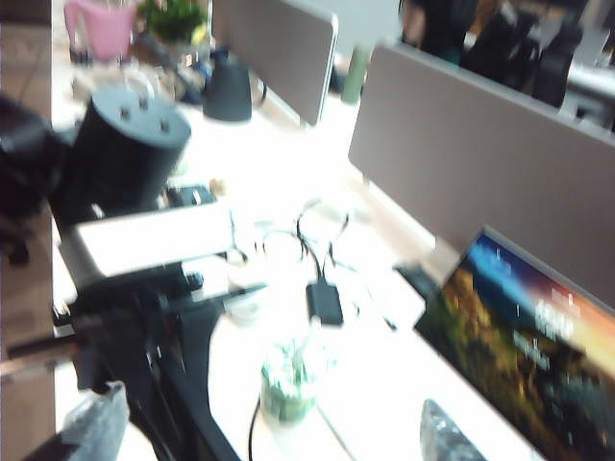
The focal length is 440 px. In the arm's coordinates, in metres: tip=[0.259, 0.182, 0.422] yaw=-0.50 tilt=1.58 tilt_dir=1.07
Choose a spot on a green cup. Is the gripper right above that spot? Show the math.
Green cup: at (288, 379)
Where the gripper would land: below the picture
Offset right in the picture: about 0.030 m
Offset up in the picture: about 0.258 m
Picture right, in the arm's axes = (cos(yaw), sin(yaw)) = (cos(-0.50), sin(-0.50)) = (0.878, -0.479)
Picture up, in the arm's axes = (-sin(yaw), cos(yaw)) = (0.479, 0.878)
Move = offset right * picture right + offset up * picture up = 0.030 * (0.878, -0.479) + 0.258 * (0.479, 0.878) = (0.150, 0.212) m
Goal = tip + move = (0.259, 0.182) + (0.150, 0.212) = (0.409, 0.394) m
Distance to move = sqrt(0.150^2 + 0.212^2) = 0.260 m
Lined up (within 0.02 m)? 0.260 >= 0.02, so no
